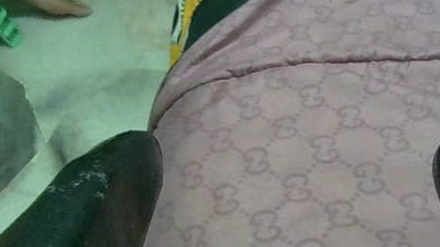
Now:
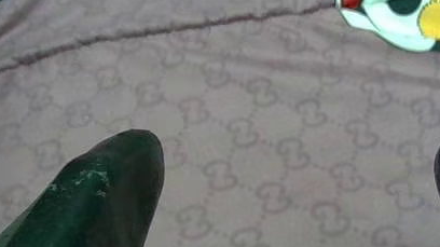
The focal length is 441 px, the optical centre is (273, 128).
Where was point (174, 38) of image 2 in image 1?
[373, 68]
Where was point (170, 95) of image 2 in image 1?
[371, 121]
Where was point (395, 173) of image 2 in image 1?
out of view
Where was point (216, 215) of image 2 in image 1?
[415, 244]
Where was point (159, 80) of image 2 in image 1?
[360, 106]
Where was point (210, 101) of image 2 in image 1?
[410, 134]
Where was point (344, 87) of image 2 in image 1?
out of view
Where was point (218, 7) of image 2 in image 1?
[416, 44]
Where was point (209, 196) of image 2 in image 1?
[408, 225]
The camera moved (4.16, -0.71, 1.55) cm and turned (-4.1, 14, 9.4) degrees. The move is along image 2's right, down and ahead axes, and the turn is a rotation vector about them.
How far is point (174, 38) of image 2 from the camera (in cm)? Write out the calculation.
Same point in image 1: (373, 68)
Lens distortion: small
With the camera's turn undone = (373, 68) rotated by (4.1, -14, -9.4) degrees = (251, 30)
Disparity in x = 251 - 174 = 77 px
Pixels from centre = 251 - 273 = -22 px
Depth = (focal length · move right - pixels from centre · move ahead) / disparity = (441 · 4.16 - (-22) · 1.55) / 77 = (1834.56 - (-34.1)) / 77 = 1868.66 / 77 = 24.3 cm
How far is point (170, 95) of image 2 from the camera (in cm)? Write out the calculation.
Same point in image 1: (371, 121)
Lens distortion: small
With the camera's turn undone = (371, 121) rotated by (4.1, -14, -9.4) degrees = (257, 83)
Disparity in x = 257 - 170 = 87 px
Pixels from centre = 257 - 273 = -16 px
Depth = (focal length · move right - pixels from centre · move ahead) / disparity = (441 · 4.16 - (-16) · 1.55) / 87 = (1834.56 - (-24.8)) / 87 = 1859.36 / 87 = 21.4 cm
